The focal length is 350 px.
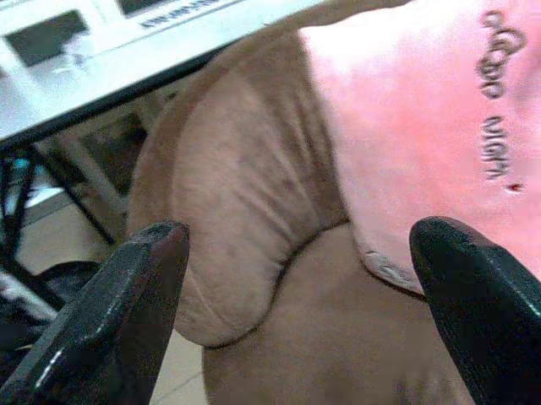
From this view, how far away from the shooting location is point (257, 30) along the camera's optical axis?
0.611 meters

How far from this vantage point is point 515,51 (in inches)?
10.16

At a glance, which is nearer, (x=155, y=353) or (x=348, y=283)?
(x=155, y=353)

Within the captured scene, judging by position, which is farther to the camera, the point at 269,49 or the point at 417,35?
the point at 269,49

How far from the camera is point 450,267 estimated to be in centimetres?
8.1

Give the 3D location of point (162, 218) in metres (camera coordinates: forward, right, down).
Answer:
(0.448, -0.144, 0.020)

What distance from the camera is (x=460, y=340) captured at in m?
0.078

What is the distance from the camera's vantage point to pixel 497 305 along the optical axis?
6.5cm

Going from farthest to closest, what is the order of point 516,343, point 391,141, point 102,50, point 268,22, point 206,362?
point 102,50 → point 268,22 → point 206,362 → point 391,141 → point 516,343

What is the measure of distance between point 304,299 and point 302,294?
0.010 meters

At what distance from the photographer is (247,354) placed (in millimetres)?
526

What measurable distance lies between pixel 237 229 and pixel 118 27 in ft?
2.326

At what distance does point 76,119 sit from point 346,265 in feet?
1.722

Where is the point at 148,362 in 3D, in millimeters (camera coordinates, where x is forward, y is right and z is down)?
(72, -26, 33)

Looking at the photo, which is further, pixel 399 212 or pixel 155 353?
pixel 399 212

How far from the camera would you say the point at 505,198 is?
0.315 m

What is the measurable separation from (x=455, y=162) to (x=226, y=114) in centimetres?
33.7

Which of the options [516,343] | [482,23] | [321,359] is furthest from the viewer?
[321,359]

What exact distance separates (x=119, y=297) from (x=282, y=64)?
56.4cm

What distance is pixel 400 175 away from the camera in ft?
1.228

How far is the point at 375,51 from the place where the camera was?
0.353m

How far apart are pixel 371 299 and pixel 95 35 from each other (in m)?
0.908

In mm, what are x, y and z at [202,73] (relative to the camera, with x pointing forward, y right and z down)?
(579, -120, -217)
